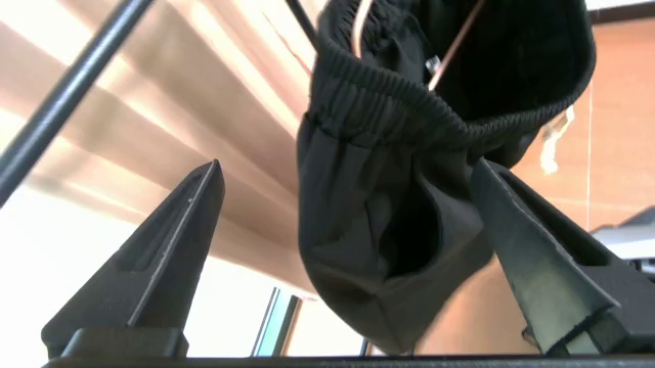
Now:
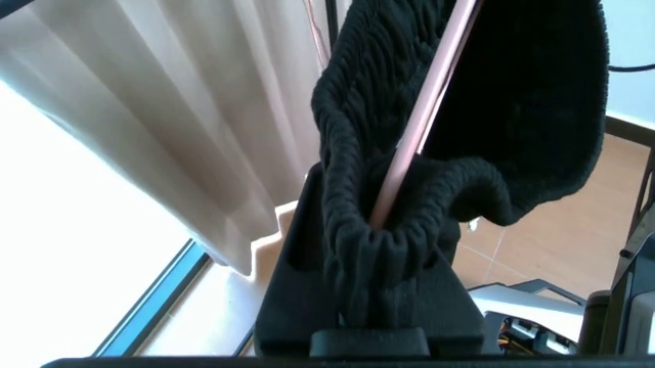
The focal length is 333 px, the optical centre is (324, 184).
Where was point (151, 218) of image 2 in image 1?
[233, 278]
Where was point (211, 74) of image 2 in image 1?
[231, 133]
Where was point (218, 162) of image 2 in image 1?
[269, 207]
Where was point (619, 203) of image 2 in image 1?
out of view
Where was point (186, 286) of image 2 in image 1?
[286, 331]
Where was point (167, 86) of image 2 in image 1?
[198, 159]
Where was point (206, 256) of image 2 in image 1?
[294, 297]
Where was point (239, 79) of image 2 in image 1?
[259, 126]
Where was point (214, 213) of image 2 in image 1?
[284, 255]
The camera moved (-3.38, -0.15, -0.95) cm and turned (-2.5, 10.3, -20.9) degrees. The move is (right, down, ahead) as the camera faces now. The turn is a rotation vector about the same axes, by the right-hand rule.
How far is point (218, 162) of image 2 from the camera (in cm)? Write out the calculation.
Match in image 1: (269, 207)
Lens distortion: small
Corrected for the turn = (269, 207) rotated by (2.5, -10.3, 20.9) degrees = (204, 160)
Shift in x = 204 - 218 = -14 px
Pixels from centre = 204 - 324 = -120 px
Depth = (focal length * move right - pixels from centre * move ahead) / shift = (333 * (-3.38) - (-120) * (-0.95)) / (-14) = (-1125.54 - 114) / (-14) = -1239.54 / (-14) = 88.5 cm
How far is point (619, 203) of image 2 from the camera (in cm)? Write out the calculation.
Match in image 1: out of view, so can't triangulate
Estimated depth ≈ 128.0 cm
